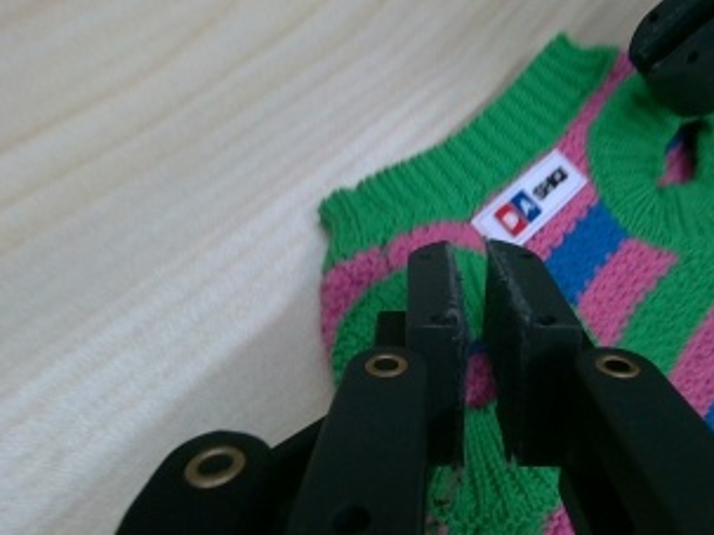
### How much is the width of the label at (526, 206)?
1.4 cm

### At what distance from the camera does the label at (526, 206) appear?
14.1 cm

